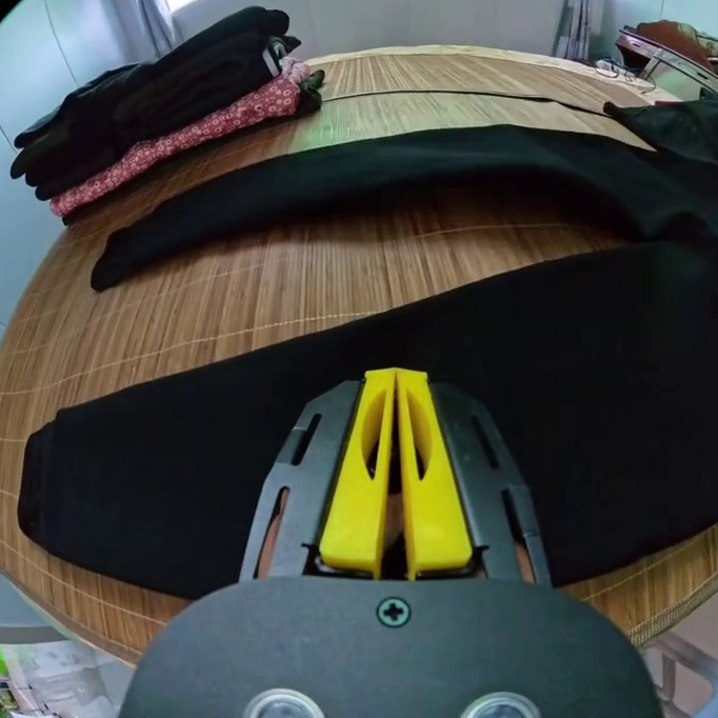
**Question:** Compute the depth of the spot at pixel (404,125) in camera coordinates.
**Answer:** 33 centimeters

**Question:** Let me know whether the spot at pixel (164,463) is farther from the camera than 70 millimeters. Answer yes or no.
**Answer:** yes

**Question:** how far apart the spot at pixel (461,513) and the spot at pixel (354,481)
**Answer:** 3 centimeters

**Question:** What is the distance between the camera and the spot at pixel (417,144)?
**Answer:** 27 centimeters

